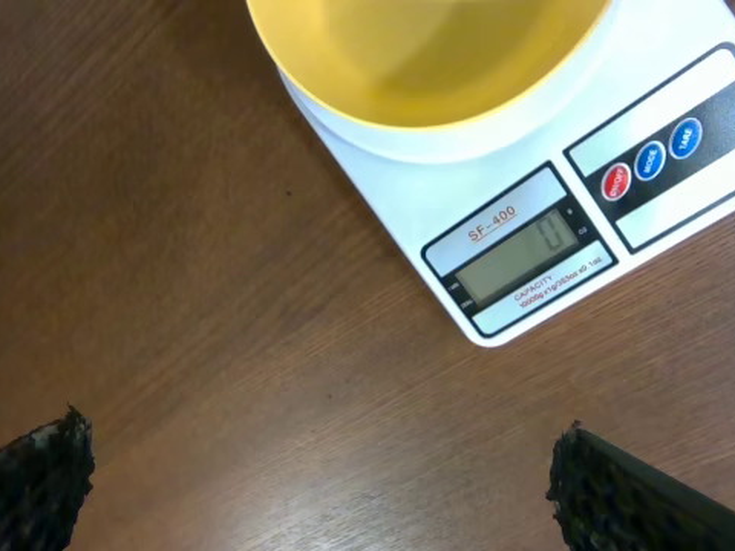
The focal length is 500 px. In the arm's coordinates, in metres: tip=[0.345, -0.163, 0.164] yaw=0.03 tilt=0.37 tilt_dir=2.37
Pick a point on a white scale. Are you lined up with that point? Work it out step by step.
White scale: at (524, 222)
Where the gripper would land: (416, 282)
Gap right in the picture ≈ 0.047 m
Gap up in the picture ≈ 0.034 m
Picture right, in the arm's axes = (cos(yaw), sin(yaw)) = (cos(0.03), sin(0.03)) = (1.000, 0.030)
Picture up, in the arm's axes = (-sin(yaw), cos(yaw)) = (-0.030, 1.000)
Move = gap right * picture right + gap up * picture up = 0.047 * (1.000, 0.030) + 0.034 * (-0.030, 1.000) = (0.046, 0.035) m
New position = tip + move = (0.345, -0.163) + (0.046, 0.035) = (0.391, -0.128) m
Distance to move = sqrt(0.046^2 + 0.035^2) = 0.058 m
Lined up (within 0.02 m)? 0.058 >= 0.02, so no
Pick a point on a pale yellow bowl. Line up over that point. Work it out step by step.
Pale yellow bowl: at (409, 63)
Where the gripper would land: (416, 282)
Gap right in the picture ≈ -0.002 m
Gap up in the picture ≈ 0.096 m
Picture right, in the arm's axes = (cos(yaw), sin(yaw)) = (cos(0.03), sin(0.03)) = (1.000, 0.030)
Picture up, in the arm's axes = (-sin(yaw), cos(yaw)) = (-0.030, 1.000)
Move = gap right * picture right + gap up * picture up = -0.002 * (1.000, 0.030) + 0.096 * (-0.030, 1.000) = (-0.005, 0.096) m
New position = tip + move = (0.345, -0.163) + (-0.005, 0.096) = (0.340, -0.067) m
Distance to move = sqrt((-0.005)^2 + 0.096^2) = 0.096 m
Lined up already (within 0.02 m)? 0.096 >= 0.02, so no
